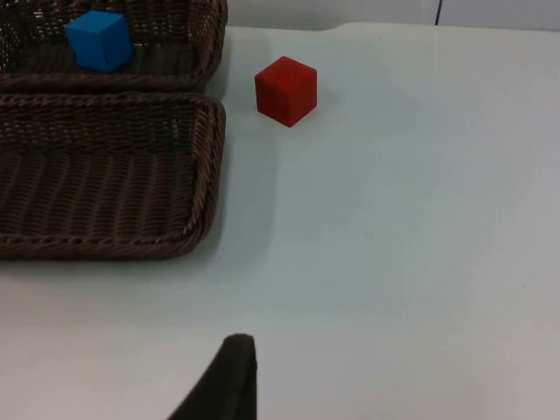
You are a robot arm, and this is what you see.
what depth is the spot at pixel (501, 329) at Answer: 426 mm
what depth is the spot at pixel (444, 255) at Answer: 474 mm
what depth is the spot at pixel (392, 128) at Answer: 587 mm
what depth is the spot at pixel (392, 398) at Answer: 393 mm
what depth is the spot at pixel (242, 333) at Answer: 428 mm
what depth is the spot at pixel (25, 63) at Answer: 658 mm
